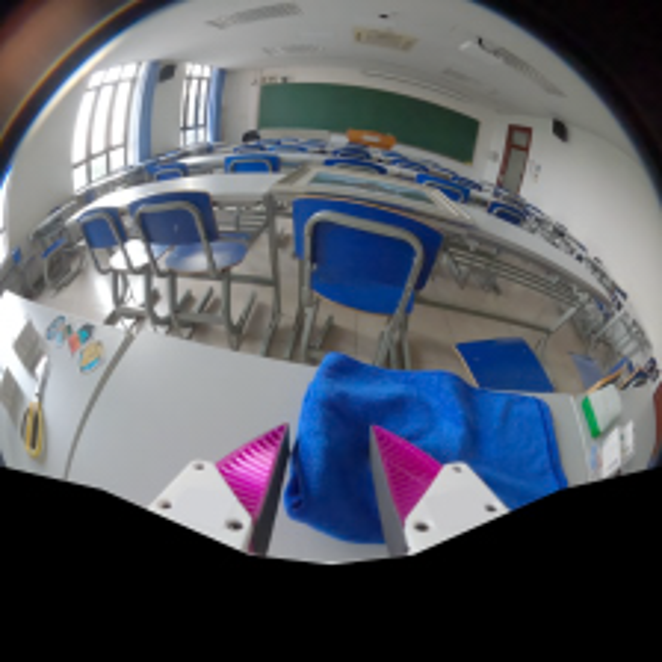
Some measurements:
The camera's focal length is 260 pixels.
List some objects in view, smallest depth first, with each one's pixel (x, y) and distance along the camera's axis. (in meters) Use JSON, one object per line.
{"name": "blue towel", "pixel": [509, 438], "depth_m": 0.196}
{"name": "white desk", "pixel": [166, 403], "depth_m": 0.196}
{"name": "blue chair", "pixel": [359, 255], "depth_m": 0.660}
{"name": "blue chair", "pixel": [184, 220], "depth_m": 0.693}
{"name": "blue chair", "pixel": [506, 364], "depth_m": 0.752}
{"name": "blue chair", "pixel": [155, 169], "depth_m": 1.278}
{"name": "blue chair", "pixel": [500, 208], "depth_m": 1.347}
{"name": "blue chair", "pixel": [456, 193], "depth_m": 1.375}
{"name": "blue chair", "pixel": [258, 161], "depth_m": 1.403}

